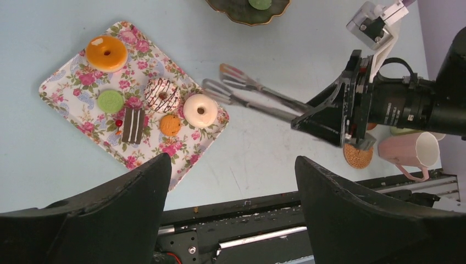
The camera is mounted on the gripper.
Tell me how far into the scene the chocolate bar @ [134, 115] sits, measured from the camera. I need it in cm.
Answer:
I'd estimate 43.5 centimetres.
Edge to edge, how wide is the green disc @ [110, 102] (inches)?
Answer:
Around 1.8 inches across.
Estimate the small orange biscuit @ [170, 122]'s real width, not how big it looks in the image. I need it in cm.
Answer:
Around 4.1 centimetres across.
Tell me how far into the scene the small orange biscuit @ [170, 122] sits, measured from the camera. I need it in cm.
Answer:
It's 47.3 centimetres away.
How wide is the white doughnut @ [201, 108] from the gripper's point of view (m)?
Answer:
About 0.069 metres.
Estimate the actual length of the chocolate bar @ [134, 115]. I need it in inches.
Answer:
Somewhere around 2.5 inches.
